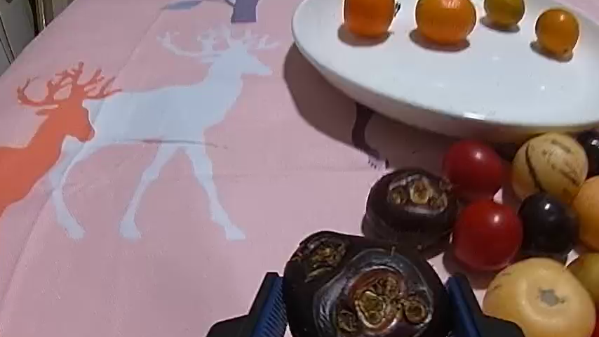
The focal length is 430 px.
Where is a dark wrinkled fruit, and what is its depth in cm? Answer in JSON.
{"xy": [364, 303], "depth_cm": 10.6}
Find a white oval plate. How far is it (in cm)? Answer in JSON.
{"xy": [496, 88], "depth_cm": 28.3}
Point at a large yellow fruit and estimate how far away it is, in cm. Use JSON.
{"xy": [536, 293], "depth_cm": 13.8}
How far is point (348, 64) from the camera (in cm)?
29.6
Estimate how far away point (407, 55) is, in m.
0.31
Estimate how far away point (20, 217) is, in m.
0.18
